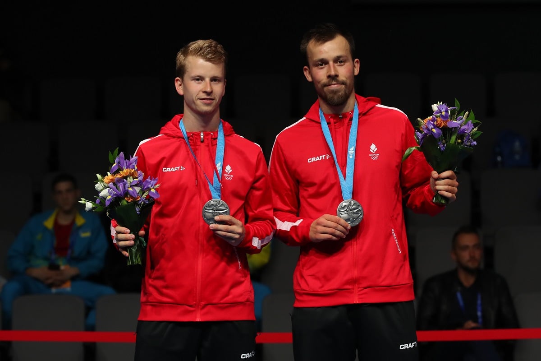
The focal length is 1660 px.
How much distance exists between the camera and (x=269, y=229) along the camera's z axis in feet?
22.6

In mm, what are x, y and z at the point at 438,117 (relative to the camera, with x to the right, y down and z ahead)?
(655, -246, 6465)

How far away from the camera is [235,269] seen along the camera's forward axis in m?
6.75

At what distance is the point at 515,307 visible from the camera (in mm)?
10633

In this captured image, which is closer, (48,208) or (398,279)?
(398,279)

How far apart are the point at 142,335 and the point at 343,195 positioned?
39.0 inches

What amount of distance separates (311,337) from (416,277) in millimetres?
5332

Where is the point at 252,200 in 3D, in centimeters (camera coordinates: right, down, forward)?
(-8, 8, 700)

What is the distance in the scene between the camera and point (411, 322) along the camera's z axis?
673 centimetres

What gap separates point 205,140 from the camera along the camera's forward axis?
275 inches

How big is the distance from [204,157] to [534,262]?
212 inches

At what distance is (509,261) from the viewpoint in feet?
39.0

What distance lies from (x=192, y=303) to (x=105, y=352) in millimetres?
3914

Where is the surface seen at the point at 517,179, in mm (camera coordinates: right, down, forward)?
(1933, -5, 13016)

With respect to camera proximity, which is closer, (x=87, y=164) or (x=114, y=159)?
(x=114, y=159)

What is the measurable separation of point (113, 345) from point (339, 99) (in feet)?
12.9

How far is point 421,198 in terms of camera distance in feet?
22.5

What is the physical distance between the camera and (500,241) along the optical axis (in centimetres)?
1195

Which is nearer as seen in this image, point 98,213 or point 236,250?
point 236,250

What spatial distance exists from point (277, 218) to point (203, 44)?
818 mm

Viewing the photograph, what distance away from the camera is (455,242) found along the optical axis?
11.2 meters
